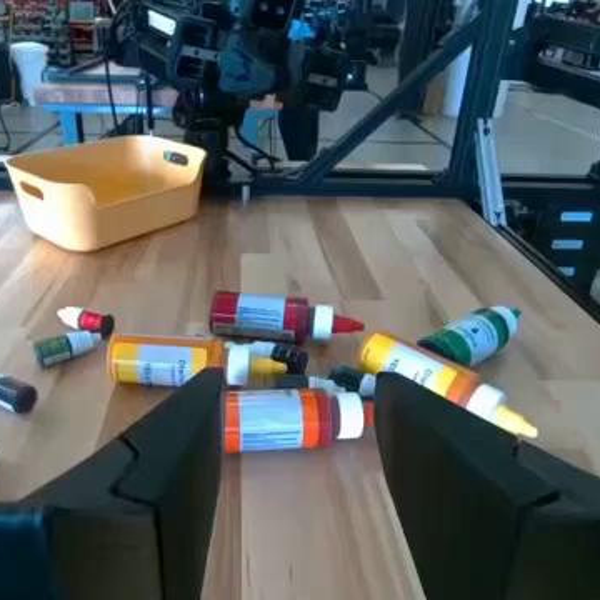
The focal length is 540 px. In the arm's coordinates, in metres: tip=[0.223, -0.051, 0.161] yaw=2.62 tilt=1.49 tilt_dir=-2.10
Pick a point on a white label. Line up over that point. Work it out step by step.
White label: pixel (280, 419)
Going straight down, the gripper lands: below the image
Gap right in the image ≈ 0.008 m
Gap up in the image ≈ 0.161 m
Image right, in the arm's axes = (cos(yaw), sin(yaw)) = (cos(2.62), sin(2.62)) = (-0.867, 0.498)
Image up, in the arm's axes = (-sin(yaw), cos(yaw)) = (-0.498, -0.867)
Move = gap right × image right + gap up × image up = 0.008 × (-0.867, 0.498) + 0.161 × (-0.498, -0.867) = (-0.087, -0.136) m
Goal = tip + move = (0.223, -0.051) + (-0.087, -0.136) = (0.136, -0.187) m
Length of the move = √((-0.087)² + (-0.136)²) = 0.161 m
Lined up before the move (within 0.02 m)? 0.161 ≥ 0.02, so no
